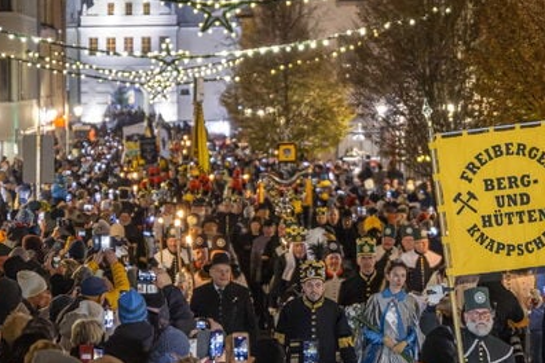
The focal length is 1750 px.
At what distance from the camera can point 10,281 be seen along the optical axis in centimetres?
1298

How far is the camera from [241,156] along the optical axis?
67.1m

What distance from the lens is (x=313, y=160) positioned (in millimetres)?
61313

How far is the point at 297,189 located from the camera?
36698 mm

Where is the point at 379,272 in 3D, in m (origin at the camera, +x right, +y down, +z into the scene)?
(0.99, 0.85, 16.12)

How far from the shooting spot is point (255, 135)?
63.5 metres

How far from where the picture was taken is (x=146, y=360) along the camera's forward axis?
1117 cm

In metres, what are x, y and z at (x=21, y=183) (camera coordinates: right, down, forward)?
(-5.61, 0.05, 39.37)

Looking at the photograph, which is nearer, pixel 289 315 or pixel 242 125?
pixel 289 315

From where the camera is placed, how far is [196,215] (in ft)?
89.0

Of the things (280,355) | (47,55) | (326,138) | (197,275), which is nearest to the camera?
(280,355)

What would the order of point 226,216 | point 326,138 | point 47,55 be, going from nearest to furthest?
point 226,216 → point 326,138 → point 47,55

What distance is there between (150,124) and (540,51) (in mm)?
38919

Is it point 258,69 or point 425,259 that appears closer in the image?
point 425,259

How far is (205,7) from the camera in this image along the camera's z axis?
824 inches

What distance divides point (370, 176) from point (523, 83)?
19778 mm

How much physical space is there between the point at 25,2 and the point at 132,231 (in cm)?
4775

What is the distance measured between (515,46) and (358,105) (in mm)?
17182

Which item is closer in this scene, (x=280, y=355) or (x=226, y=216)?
(x=280, y=355)

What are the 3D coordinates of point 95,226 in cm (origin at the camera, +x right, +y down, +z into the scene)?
(-219, 56, 2180)

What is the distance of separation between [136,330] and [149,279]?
3.27 metres

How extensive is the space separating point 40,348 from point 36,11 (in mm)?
66801

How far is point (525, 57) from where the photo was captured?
2543 cm
